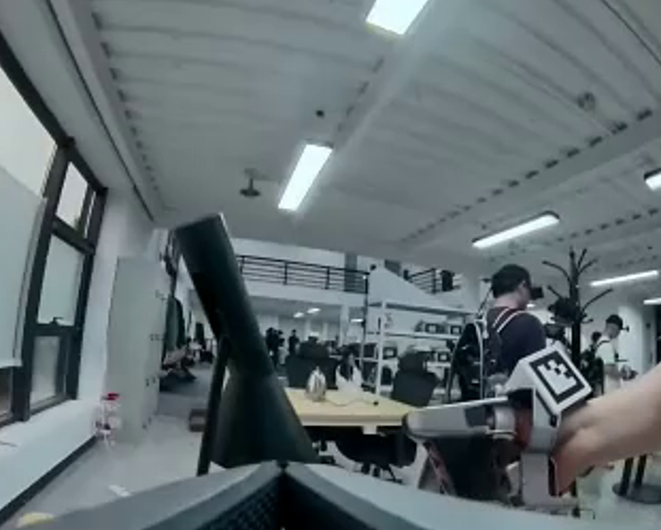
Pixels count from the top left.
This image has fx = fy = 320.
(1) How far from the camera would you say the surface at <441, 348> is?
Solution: Roughly 463.0 cm
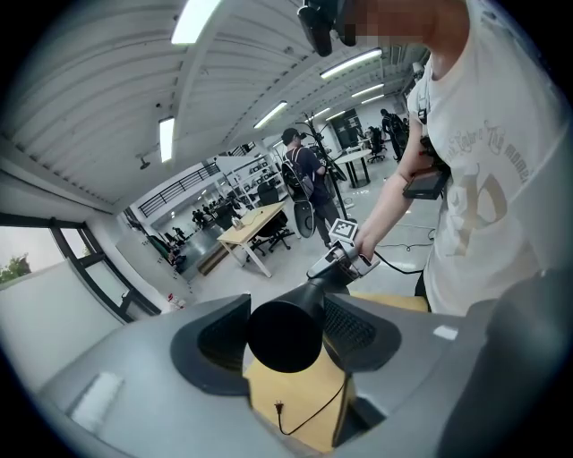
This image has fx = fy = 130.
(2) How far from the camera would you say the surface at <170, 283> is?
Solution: Roughly 199.0 cm
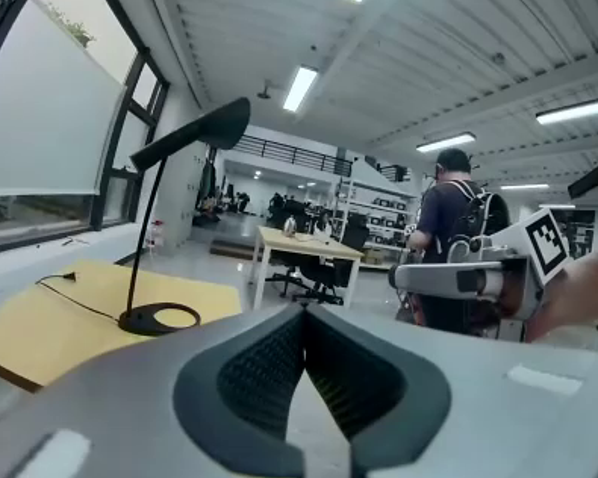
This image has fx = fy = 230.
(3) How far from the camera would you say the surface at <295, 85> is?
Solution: Roughly 228.2 cm
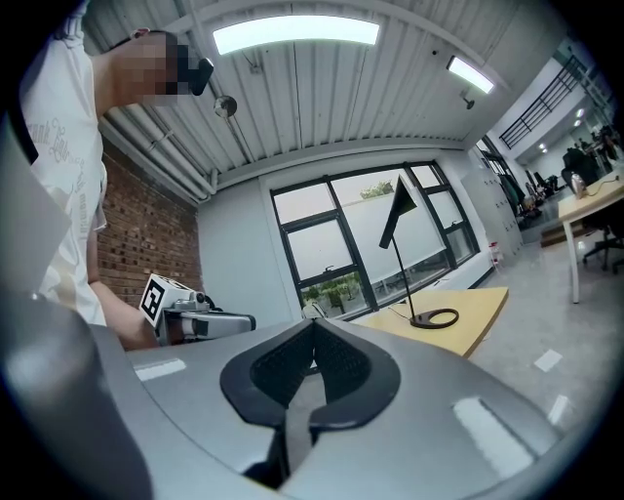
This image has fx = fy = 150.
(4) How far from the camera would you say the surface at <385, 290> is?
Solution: Roughly 200.2 cm
